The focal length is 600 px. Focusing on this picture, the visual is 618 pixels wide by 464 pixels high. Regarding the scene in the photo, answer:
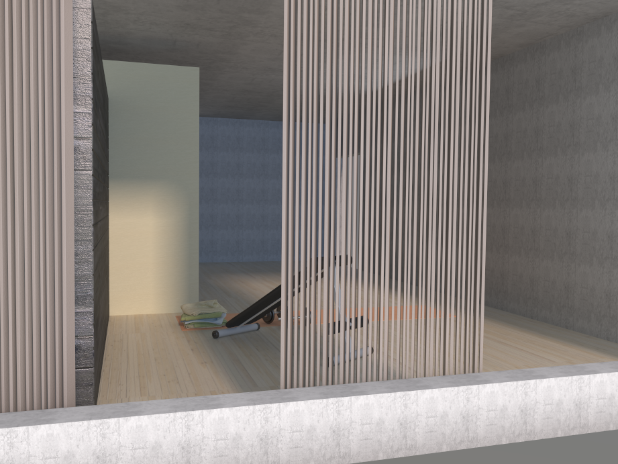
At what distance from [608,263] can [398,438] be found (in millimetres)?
3195

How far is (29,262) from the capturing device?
2475mm

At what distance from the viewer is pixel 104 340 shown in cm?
452

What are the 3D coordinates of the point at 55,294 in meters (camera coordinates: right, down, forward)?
(-1.06, 0.26, 2.51)

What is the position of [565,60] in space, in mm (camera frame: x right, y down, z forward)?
(2399, -1603, 5535)

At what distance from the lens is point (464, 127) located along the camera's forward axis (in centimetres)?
720

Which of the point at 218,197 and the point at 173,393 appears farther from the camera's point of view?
the point at 218,197

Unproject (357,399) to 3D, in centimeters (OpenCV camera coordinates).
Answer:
(22, 76, 271)

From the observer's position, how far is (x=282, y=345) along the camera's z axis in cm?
281

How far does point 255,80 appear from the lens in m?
7.94

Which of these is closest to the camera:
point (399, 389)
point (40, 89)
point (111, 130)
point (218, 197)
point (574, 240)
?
point (40, 89)

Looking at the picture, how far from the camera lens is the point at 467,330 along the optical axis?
3097 millimetres

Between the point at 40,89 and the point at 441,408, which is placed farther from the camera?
the point at 441,408

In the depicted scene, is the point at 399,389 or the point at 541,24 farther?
the point at 541,24

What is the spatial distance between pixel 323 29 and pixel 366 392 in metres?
1.70

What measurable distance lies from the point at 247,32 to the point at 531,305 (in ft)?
12.8

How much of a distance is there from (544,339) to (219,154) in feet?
25.4

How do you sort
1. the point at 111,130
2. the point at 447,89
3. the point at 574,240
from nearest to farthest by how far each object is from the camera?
the point at 447,89 < the point at 574,240 < the point at 111,130

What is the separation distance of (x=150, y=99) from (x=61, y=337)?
3.90 meters

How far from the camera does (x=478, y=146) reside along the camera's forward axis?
3.11 m

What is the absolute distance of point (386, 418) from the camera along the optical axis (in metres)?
2.75

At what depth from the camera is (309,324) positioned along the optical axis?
9.35 ft

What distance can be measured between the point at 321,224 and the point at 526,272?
3.95m
